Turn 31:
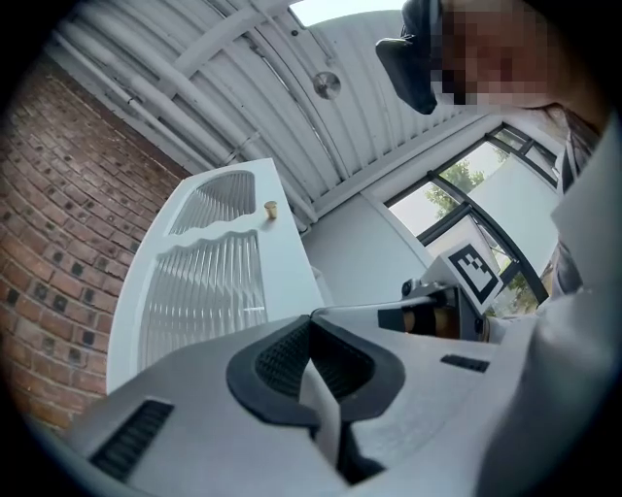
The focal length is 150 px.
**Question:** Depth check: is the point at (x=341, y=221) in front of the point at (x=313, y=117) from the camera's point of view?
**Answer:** nope

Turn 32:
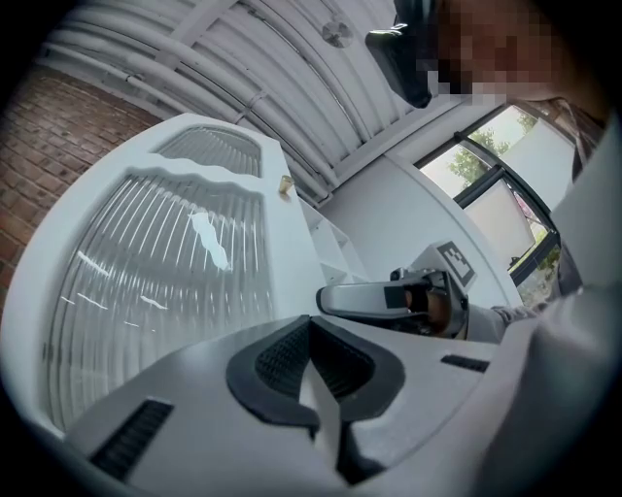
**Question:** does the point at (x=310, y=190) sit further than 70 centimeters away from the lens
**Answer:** yep

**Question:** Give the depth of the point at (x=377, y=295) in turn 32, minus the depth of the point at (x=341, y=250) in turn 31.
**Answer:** -141 centimeters

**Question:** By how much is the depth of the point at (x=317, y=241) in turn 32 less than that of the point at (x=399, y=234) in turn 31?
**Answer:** 53 centimeters

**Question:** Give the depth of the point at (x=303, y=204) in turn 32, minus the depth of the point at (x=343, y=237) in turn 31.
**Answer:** -94 centimeters

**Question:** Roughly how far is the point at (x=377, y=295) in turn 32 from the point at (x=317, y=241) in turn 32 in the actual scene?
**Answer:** 63 centimeters

